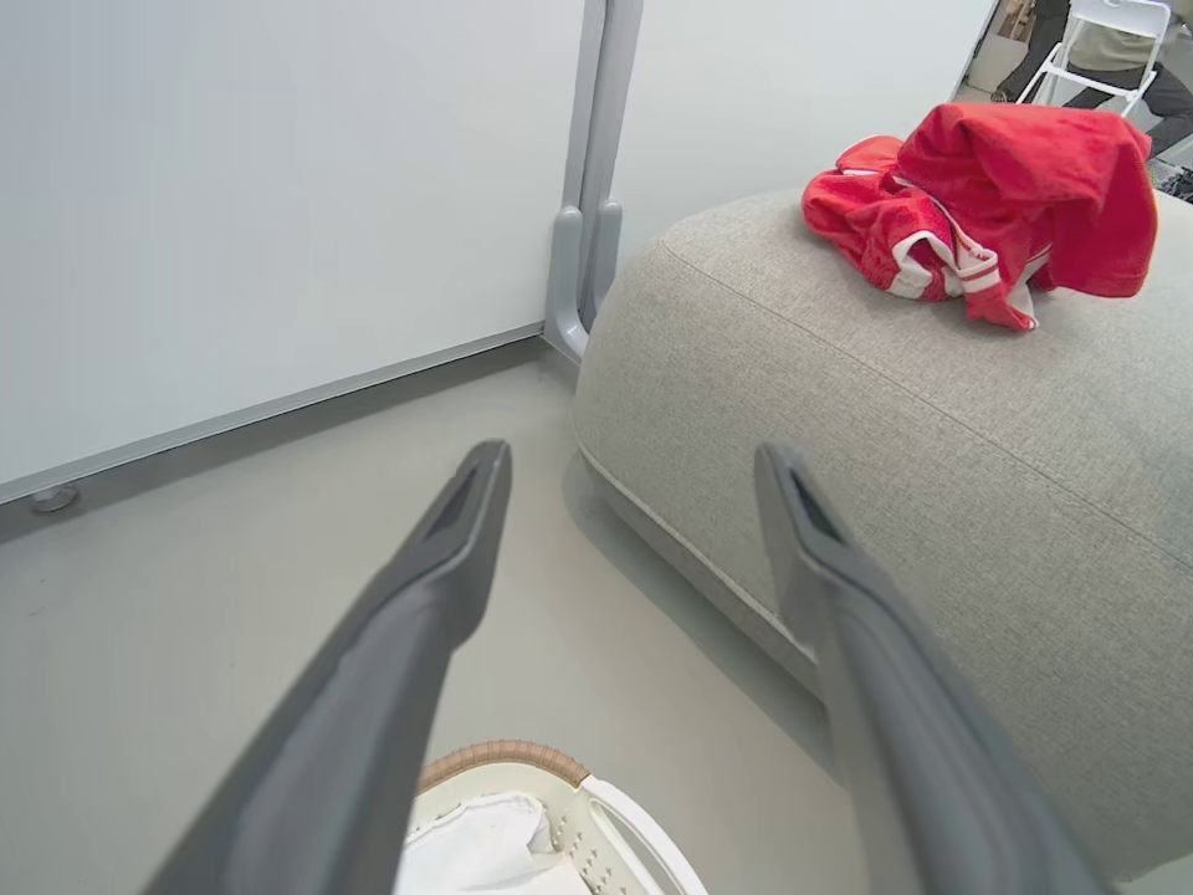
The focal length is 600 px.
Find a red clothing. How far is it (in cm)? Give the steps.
Location: (993, 203)
Edge pixels: (979, 105), (979, 317)
Size in pixels = 317 - 105 = 212 px
Physical size ≈ 12.9 cm
Depth = focal length * physical size / size in pixels = 600 * 12.9 / 212 = 36.5 cm
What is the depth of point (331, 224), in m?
0.559
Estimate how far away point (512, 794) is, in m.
0.353
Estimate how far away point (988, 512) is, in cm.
34.8
